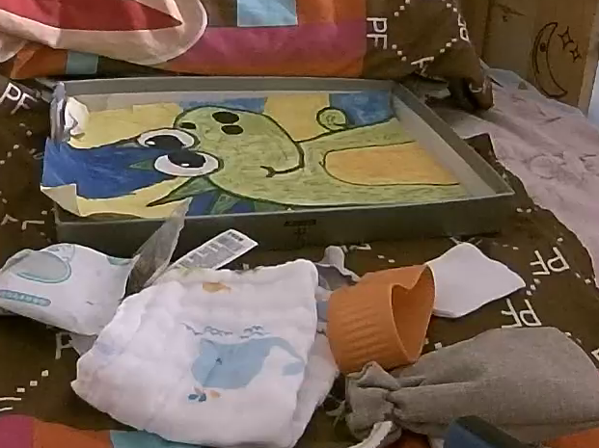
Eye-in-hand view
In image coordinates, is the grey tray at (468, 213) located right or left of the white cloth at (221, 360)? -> right
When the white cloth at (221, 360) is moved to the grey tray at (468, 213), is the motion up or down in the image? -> up
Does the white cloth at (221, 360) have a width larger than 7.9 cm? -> yes
